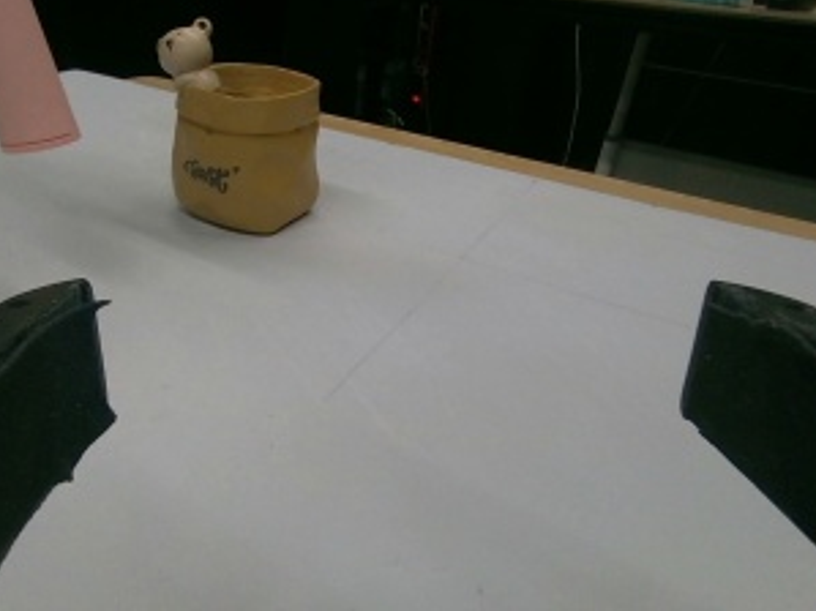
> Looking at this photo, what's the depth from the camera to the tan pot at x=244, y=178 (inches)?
Depth: 12.3 inches.
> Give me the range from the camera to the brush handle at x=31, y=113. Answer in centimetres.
The camera is 23.6 centimetres from the brush handle at x=31, y=113.
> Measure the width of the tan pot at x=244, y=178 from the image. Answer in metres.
Around 0.076 metres, I'd say.
